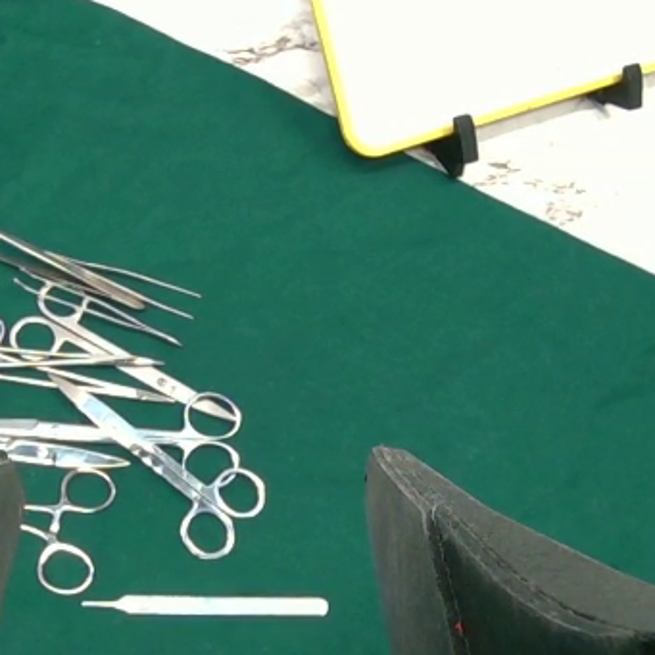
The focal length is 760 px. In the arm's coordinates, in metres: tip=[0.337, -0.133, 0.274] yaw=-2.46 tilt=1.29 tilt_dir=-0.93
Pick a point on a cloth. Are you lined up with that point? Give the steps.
Cloth: at (385, 304)
Going straight down, the gripper lands at: (148, 609)
Error right in the picture ≈ 0.139 m
Error up in the picture ≈ 0.179 m
Picture right, in the arm's axes = (cos(yaw), sin(yaw)) = (cos(-2.46), sin(-2.46)) = (-0.777, -0.630)
Picture up, in the arm's axes = (-sin(yaw), cos(yaw)) = (0.630, -0.777)
Move = error right · picture right + error up · picture up = 0.139 · (-0.777, -0.630) + 0.179 · (0.630, -0.777) = (0.005, -0.227) m
New position = tip + move = (0.337, -0.133) + (0.005, -0.227) = (0.342, -0.360) m
Length of the move = √(0.005² + (-0.227)²) = 0.227 m
Lined up (within 0.02 m)? 0.227 ≥ 0.02, so no
